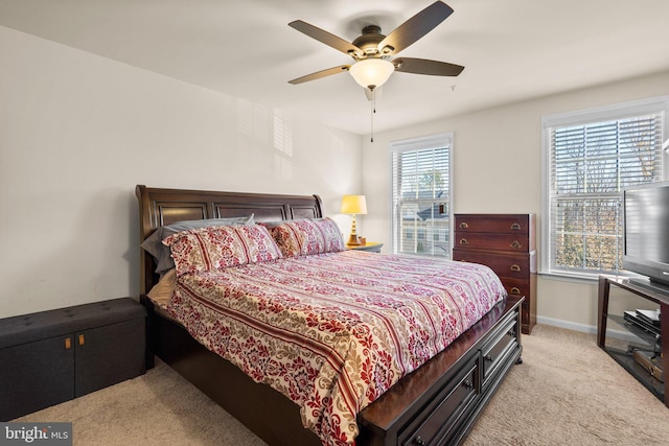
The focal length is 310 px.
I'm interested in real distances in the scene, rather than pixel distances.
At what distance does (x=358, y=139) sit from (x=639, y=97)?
3.30 meters

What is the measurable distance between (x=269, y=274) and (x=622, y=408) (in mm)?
2410

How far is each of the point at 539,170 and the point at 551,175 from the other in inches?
5.1

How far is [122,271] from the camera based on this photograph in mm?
2705

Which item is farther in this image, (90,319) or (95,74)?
(95,74)

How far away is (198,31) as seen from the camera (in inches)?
87.4

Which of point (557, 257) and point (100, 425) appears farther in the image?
point (557, 257)

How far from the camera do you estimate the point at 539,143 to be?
348cm

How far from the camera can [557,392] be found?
2.14 meters

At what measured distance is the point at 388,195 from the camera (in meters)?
4.91

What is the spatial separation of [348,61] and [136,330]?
2.71m

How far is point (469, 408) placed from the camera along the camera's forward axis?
1713 mm

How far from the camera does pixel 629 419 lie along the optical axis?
1862 mm

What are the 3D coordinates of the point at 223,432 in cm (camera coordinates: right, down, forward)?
(-62, 117, 175)

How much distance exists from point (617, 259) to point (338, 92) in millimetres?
3274

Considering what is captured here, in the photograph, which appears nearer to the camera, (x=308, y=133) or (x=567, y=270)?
(x=567, y=270)

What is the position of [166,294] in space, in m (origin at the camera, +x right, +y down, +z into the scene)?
(-1.26, 0.53, 2.36)

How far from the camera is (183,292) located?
218 centimetres

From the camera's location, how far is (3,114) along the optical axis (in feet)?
7.11

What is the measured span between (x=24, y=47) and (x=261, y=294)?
2.49 meters

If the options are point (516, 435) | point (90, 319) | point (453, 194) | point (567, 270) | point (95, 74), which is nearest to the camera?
point (516, 435)

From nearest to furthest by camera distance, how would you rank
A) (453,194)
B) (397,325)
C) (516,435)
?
(397,325)
(516,435)
(453,194)

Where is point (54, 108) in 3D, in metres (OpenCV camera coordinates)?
(-2.10, -0.86, 2.36)
